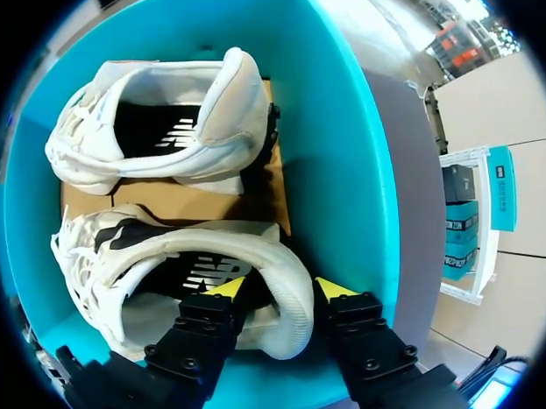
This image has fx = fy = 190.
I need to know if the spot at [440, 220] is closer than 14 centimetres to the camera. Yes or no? no
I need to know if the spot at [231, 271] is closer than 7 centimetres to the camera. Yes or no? no
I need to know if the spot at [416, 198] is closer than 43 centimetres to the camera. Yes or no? yes
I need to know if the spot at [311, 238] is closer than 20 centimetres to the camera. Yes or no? yes
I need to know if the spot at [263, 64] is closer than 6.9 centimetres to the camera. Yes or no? no
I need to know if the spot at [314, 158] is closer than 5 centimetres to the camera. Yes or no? no
